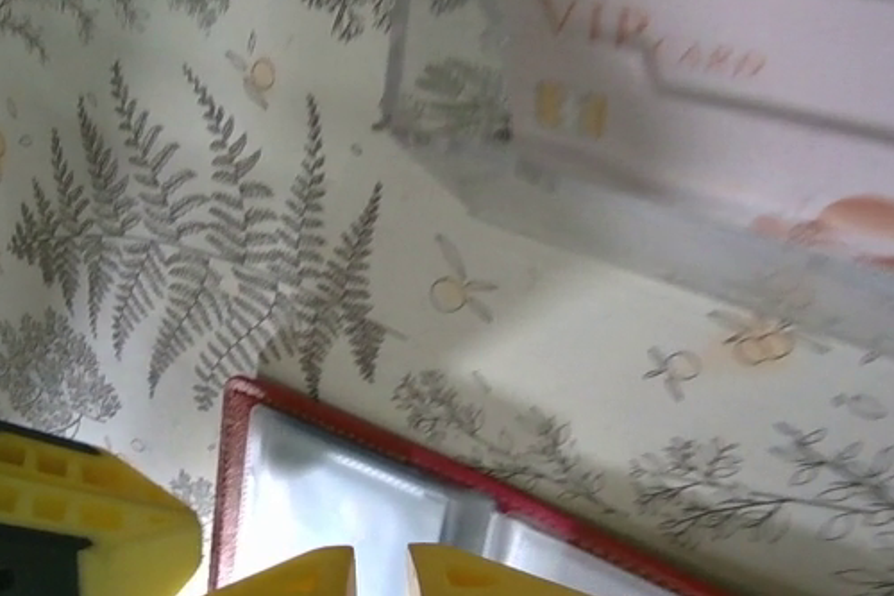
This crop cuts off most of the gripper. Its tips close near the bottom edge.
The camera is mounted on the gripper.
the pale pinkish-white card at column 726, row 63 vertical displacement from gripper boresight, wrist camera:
6 centimetres up
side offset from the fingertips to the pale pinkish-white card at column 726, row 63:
5 centimetres to the right
